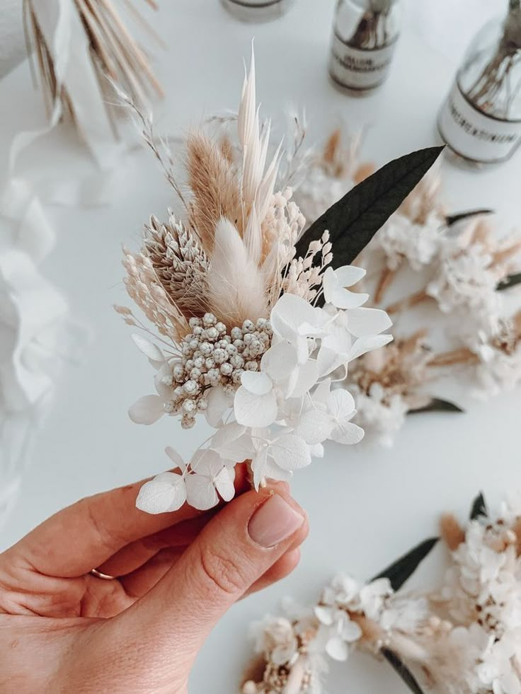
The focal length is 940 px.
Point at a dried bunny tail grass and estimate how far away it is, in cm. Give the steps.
Pixel: (211, 187)
Opposite edges: (204, 135), (211, 251)
Size in the image = sqrt((211 - 204)^2 + (251 - 135)^2) = 116 px
Actual size ≈ 3.4 cm
Depth = focal length * actual size / size in the image = 940 * 3.4 / 116 = 27.6 cm
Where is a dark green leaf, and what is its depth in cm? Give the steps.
Pixel: (369, 206)
Opposite edges: (296, 256), (441, 147)
Size in the image = sqrt((441 - 296)^2 + (256 - 147)^2) = 181 px
Actual size ≈ 5.5 cm
Depth = focal length * actual size / size in the image = 940 * 5.5 / 181 = 28.6 cm
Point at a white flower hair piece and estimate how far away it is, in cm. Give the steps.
Pixel: (250, 314)
Opposite edges: (229, 498), (254, 66)
Size in the image = sqrt((254 - 229)^2 + (498 - 66)^2) = 433 px
Actual size ≈ 12.3 cm
Depth = focal length * actual size / size in the image = 940 * 12.3 / 433 = 26.7 cm
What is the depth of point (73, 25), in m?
0.394
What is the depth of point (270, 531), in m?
0.308
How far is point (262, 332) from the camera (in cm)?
26.9
